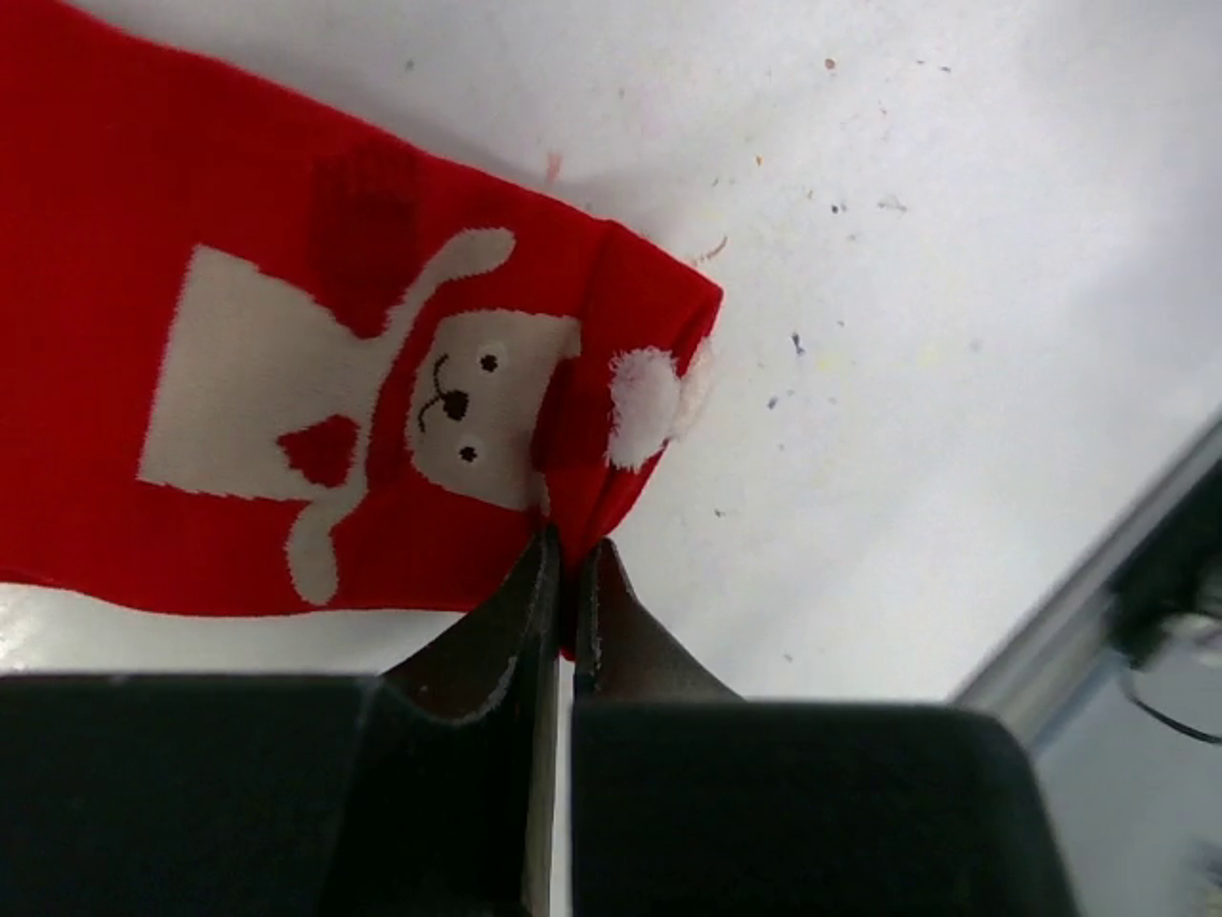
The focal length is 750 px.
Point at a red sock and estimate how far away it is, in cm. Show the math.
Position in the image: (316, 362)
Edge pixels: (187, 612), (369, 129)
Size in the image = sqrt((369 - 187)^2 + (612 - 129)^2) = 516 px
Physical size ≈ 7.3 cm
Depth = focal length * physical size / size in the image = 750 * 7.3 / 516 = 10.6 cm
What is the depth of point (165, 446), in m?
0.098
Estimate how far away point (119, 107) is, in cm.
8.7
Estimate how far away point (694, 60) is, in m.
0.149
